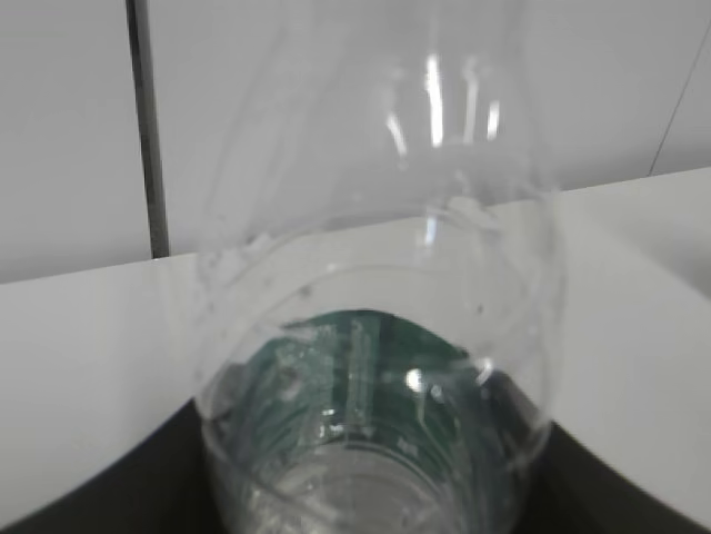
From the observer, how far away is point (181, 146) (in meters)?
0.264

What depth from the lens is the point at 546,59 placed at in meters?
0.349

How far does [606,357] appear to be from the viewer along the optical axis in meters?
0.252

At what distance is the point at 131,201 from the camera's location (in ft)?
0.875

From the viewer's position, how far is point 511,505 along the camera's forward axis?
0.306 ft

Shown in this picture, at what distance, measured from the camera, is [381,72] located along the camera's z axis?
30.3 cm

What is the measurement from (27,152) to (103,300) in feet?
0.233

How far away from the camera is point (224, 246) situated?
0.299 metres

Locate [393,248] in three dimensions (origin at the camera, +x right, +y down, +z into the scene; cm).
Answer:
(2.2, 0.0, 31.6)

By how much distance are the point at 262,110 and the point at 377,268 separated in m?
0.102

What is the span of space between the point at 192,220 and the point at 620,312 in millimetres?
227

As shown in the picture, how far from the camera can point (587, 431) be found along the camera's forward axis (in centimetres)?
21.3

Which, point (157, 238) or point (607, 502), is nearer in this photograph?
point (607, 502)

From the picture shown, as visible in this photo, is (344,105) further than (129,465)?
Yes

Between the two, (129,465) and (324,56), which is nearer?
(129,465)

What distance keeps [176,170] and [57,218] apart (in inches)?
2.27

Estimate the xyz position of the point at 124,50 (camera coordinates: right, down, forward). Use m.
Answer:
(-0.097, -0.083, 0.232)

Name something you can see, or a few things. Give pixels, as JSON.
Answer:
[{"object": "bottle", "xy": [378, 333]}]
